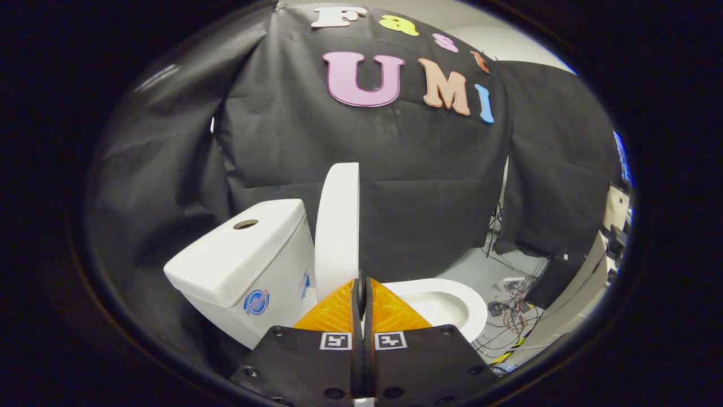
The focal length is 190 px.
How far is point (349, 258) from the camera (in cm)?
13.8
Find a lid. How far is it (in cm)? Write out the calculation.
Pixel: (337, 218)
Opposite edges: (316, 232), (358, 232)
Size in pixels = 358 − 316 = 42 px
Actual size ≈ 3.3 cm
Distance from the camera = focal length × actual size / size in pixels = 190 × 3.3 / 42 = 14.9 cm
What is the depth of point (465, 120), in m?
0.687
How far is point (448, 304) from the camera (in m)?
0.418
